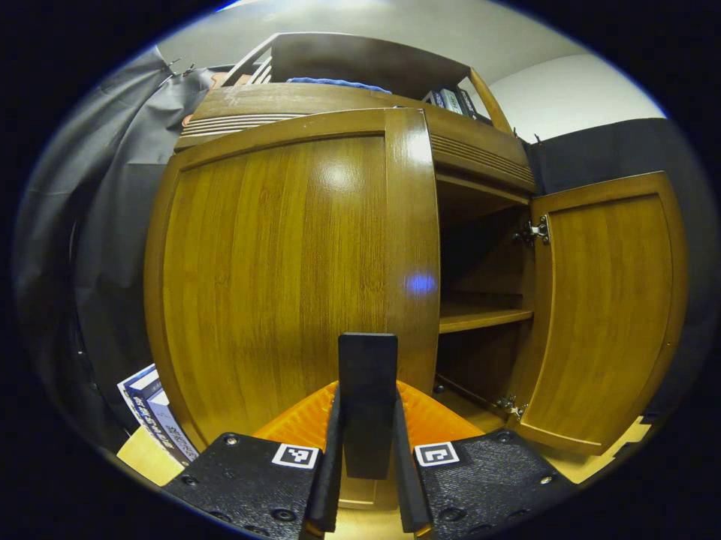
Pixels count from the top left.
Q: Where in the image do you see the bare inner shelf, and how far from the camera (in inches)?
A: (482, 319), 12 inches
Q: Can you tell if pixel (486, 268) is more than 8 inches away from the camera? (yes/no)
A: Yes.
